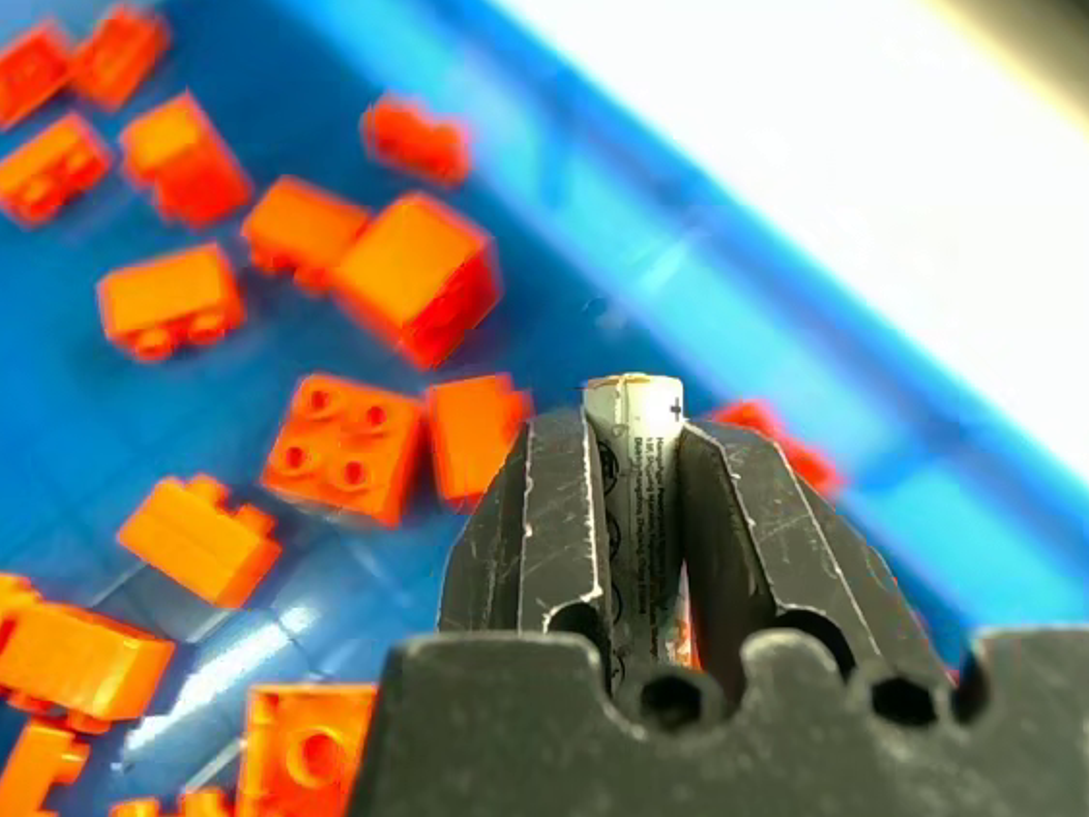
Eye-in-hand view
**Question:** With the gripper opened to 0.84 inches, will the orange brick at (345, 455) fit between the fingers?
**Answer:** No.

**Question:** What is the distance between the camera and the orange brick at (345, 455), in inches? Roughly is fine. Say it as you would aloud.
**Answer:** Seven inches.

